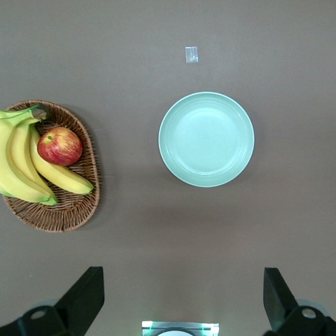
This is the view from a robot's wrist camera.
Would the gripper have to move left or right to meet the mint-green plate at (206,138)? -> right
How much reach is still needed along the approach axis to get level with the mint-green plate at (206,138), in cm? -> 42.5
